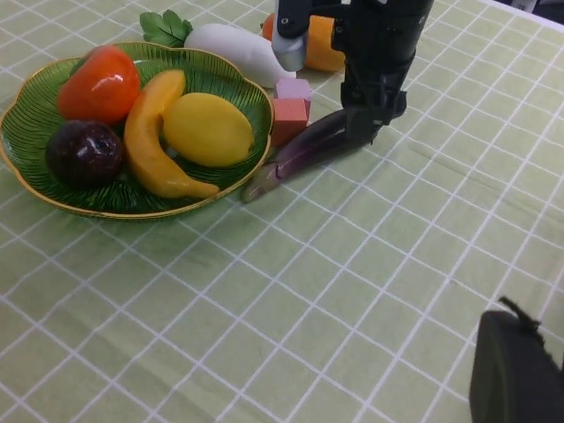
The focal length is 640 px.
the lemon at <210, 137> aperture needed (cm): 8.3
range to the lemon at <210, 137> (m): 0.566
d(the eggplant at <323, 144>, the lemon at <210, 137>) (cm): 10.5
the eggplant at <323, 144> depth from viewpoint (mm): 594
